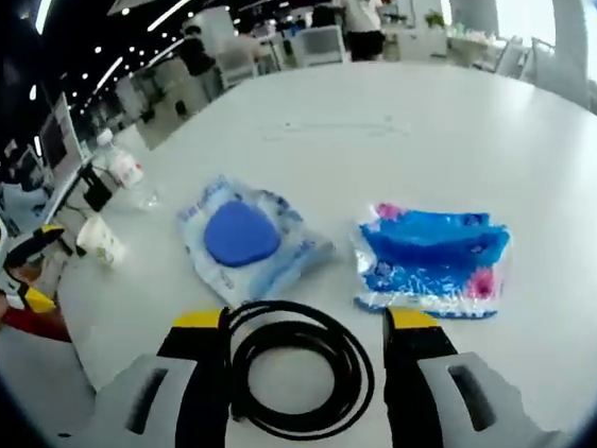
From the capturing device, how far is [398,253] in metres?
0.169

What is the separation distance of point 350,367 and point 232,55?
3161 millimetres

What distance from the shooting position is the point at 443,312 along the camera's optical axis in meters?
0.144

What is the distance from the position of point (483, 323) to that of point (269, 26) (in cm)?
381.4

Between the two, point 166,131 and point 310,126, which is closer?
point 310,126

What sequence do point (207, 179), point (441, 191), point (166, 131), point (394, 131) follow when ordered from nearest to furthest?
point (441, 191), point (394, 131), point (207, 179), point (166, 131)

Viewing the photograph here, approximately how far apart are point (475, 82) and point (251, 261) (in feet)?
2.599

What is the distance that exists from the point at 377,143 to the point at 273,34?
3.510 m

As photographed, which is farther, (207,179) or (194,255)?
(207,179)

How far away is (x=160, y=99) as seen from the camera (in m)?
3.558

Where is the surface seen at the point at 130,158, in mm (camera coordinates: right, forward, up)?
(-304, 309, 112)

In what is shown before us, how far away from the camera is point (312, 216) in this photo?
25.4 centimetres

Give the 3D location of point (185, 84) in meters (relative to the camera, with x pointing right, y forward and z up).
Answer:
(-2.234, 3.344, 2.668)

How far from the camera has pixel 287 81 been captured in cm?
70.4

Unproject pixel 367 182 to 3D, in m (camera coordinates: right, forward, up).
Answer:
(0.085, 0.266, 0.052)

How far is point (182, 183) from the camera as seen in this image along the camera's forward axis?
0.396m

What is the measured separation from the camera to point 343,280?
19.5 cm

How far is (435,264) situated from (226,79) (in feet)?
10.490

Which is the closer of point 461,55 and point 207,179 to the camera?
point 207,179

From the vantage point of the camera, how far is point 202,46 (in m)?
2.261

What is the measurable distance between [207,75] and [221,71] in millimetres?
408

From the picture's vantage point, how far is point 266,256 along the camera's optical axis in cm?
22.3

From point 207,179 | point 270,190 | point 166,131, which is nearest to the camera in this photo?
point 270,190
